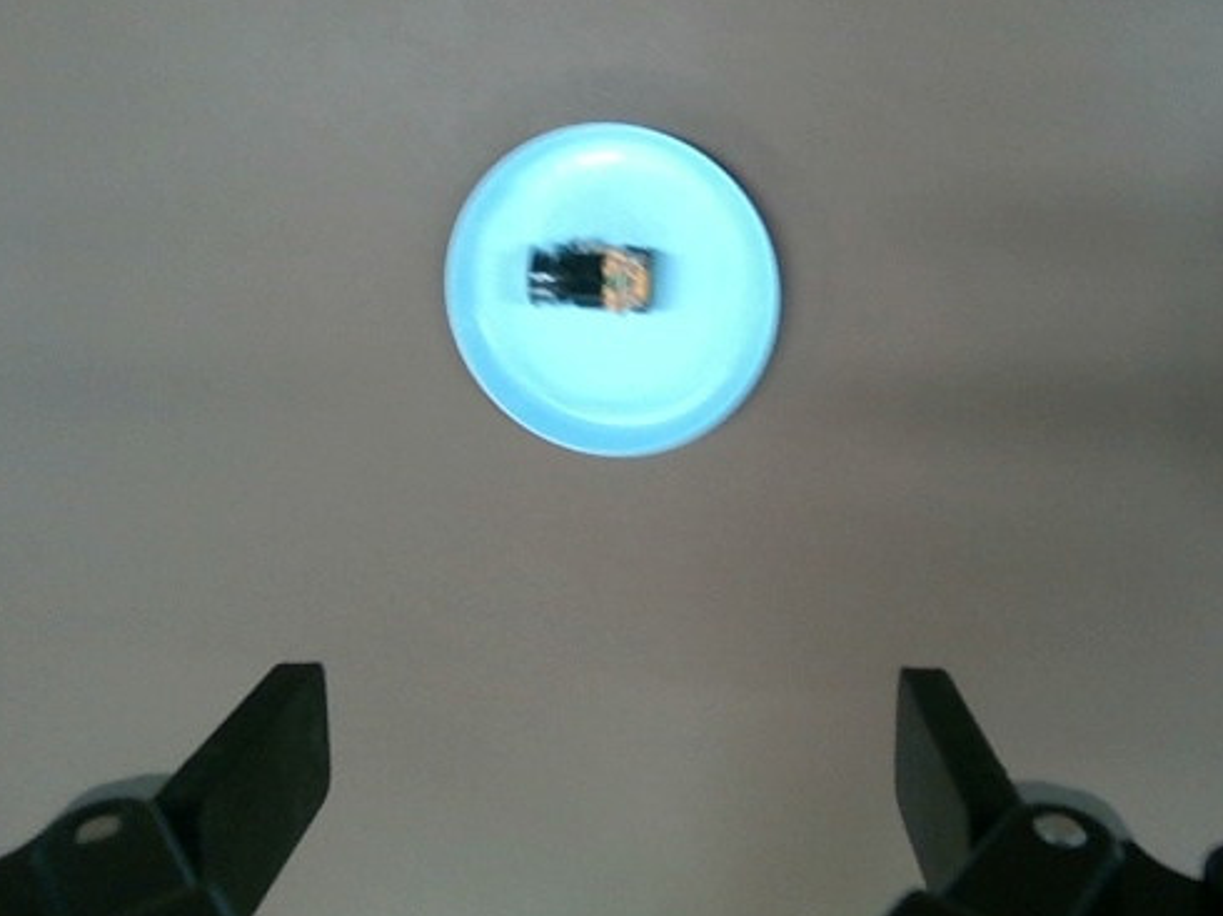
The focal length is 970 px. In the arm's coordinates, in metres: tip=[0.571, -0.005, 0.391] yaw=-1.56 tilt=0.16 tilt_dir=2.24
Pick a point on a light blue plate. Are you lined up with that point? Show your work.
Light blue plate: at (602, 383)
Going straight down, the gripper lands at: (744, 339)
Error right in the image ≈ -0.082 m
Error up in the image ≈ -0.028 m
Image right, in the arm's axes = (cos(yaw), sin(yaw)) = (cos(-1.56), sin(-1.56)) = (0.011, -1.000)
Image up, in the arm's axes = (-sin(yaw), cos(yaw)) = (1.000, 0.011)
Move = error right × image right + error up × image up = -0.082 × (0.011, -1.000) + (-0.028) × (1.000, 0.011) = (-0.029, 0.082) m
Goal = tip + move = (0.571, -0.005) + (-0.029, 0.082) = (0.542, 0.077) m
Length of the move = √((-0.029)² + 0.082²) = 0.087 m
Lined up (within 0.02 m)? 0.087 ≥ 0.02, so no
